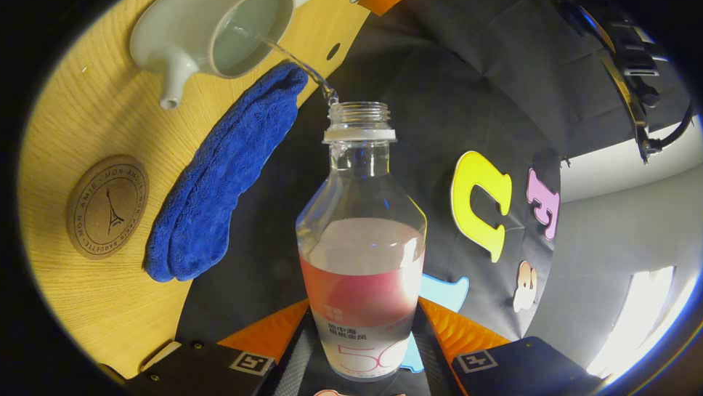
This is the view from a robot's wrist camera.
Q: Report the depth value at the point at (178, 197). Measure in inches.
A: 7.3 inches
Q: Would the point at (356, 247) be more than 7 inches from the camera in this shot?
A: no
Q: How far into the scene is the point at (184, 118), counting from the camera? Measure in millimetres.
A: 154 millimetres
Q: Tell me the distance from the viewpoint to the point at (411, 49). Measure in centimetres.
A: 50.4 centimetres
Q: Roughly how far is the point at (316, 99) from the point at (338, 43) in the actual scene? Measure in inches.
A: 7.1 inches
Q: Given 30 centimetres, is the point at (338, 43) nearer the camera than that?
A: no
